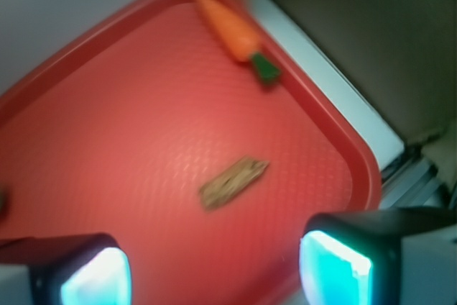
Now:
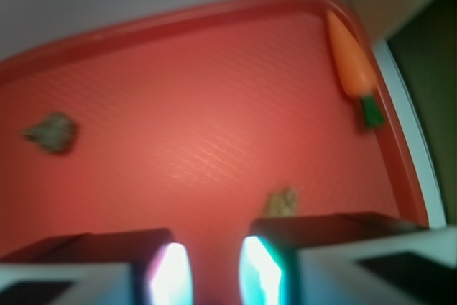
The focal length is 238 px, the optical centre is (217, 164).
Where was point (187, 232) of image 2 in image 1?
[135, 248]
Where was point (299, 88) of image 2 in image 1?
[195, 73]
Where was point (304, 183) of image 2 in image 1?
[230, 158]
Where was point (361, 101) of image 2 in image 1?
[251, 61]
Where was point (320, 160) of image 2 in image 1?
[237, 132]
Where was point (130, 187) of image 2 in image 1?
[71, 225]
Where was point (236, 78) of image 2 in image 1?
[134, 89]
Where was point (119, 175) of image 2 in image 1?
[59, 217]
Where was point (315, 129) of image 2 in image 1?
[223, 105]
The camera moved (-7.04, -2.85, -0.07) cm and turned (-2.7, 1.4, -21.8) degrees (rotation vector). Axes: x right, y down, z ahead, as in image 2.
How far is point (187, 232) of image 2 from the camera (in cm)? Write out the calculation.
Same point in image 1: (135, 248)
Lens distortion: small
Without the rotation = (135, 248) rotated by (2.7, -1.4, 21.8) degrees = (106, 199)
Parallax in x = 106 - 187 = -81 px
Pixels from centre = 106 - 217 = -111 px
Depth = (focal length · move right - pixels from centre · move ahead) / parallax = (238 · (-7.04) - (-111) · (-0.07)) / (-81) = (-1675.52 - 7.77) / (-81) = -1683.29 / (-81) = 20.8 cm
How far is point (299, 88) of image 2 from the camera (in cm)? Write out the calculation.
Same point in image 1: (195, 73)
Lens distortion: small
Without the rotation = (195, 73) rotated by (2.7, -1.4, 21.8) degrees = (227, 57)
Parallax in x = 227 - 299 = -72 px
Pixels from centre = 227 - 217 = 10 px
Depth = (focal length · move right - pixels from centre · move ahead) / parallax = (238 · (-7.04) - 10 · (-0.07)) / (-72) = (-1675.52 - (-0.7)) / (-72) = -1674.82 / (-72) = 23.3 cm
